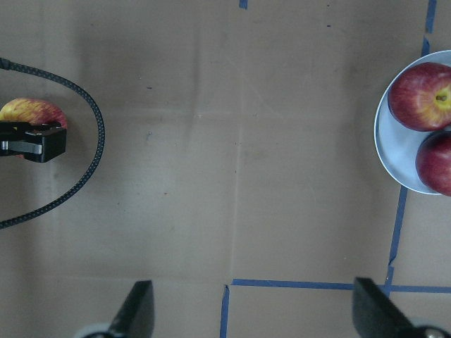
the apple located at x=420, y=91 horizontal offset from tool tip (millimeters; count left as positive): -198
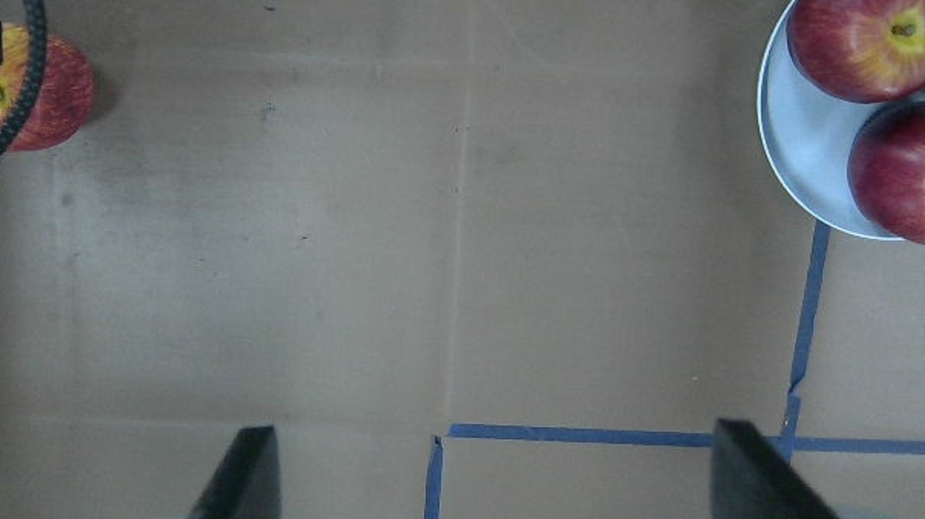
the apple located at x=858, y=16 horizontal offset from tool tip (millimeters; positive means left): -198
